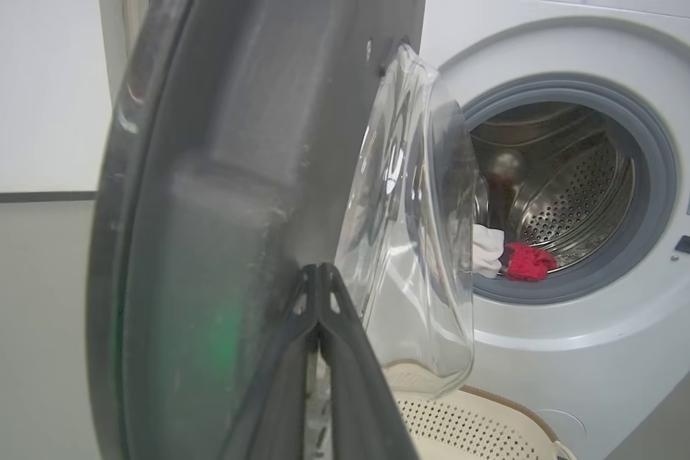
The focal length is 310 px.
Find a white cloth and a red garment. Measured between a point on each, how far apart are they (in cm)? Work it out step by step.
White cloth: pixel (487, 237), depth: about 57.0 cm
Red garment: pixel (533, 262), depth: about 54.0 cm
Offset across the image: about 8.0 cm
Depth offset = 57.0 - 54.0 = 3.0 cm
Distance = sqrt(offset across the image^2 + depth offset^2) = sqrt(8.0^2 + 3.0^2) = 8.5 cm
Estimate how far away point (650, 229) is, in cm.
40.4
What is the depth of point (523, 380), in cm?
54.2
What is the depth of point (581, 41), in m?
0.356
